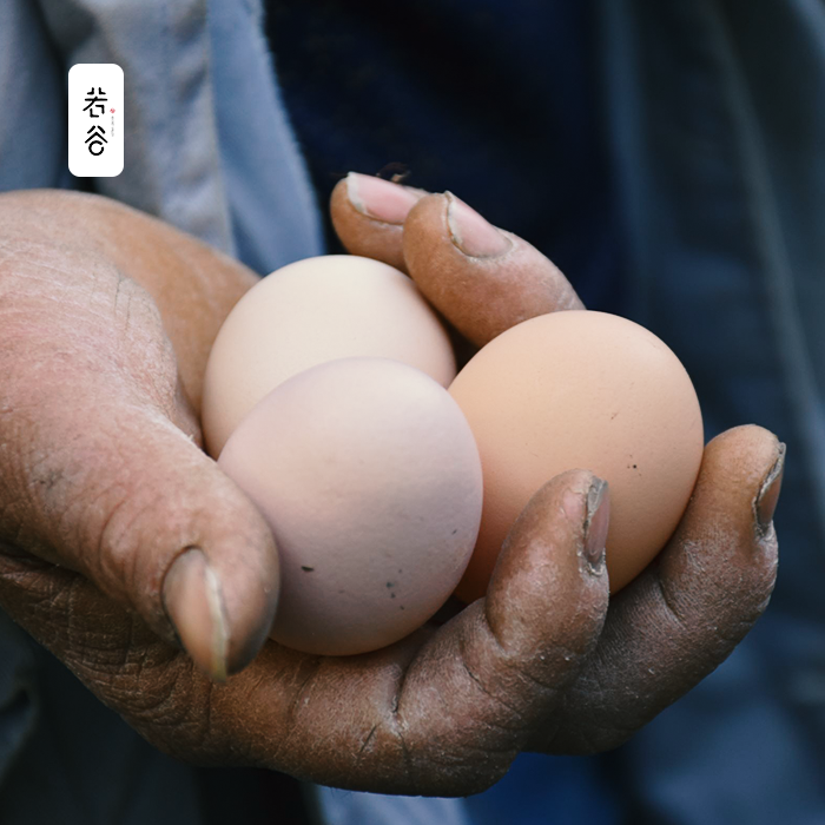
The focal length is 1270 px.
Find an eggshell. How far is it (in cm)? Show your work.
Position in the image: (360, 500)
Edge pixels: (352, 358), (367, 648)
Apparent span = sqrt((367 - 352)^2 + (648 - 358)^2) = 290 px
True span: about 4.6 cm
Distance = focal length * true span / apparent span = 1270 * 4.6 / 290 = 20.1 cm
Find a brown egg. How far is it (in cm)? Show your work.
Position in the image: (582, 428)
Edge pixels: (505, 334), (667, 539)
Apparent span = sqrt((667 - 505)^2 + (539 - 334)^2) = 261 px
True span: about 4.6 cm
Distance = focal length * true span / apparent span = 1270 * 4.6 / 261 = 22.4 cm
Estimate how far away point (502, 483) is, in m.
0.224
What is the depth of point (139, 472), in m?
0.183
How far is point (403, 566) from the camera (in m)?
0.201
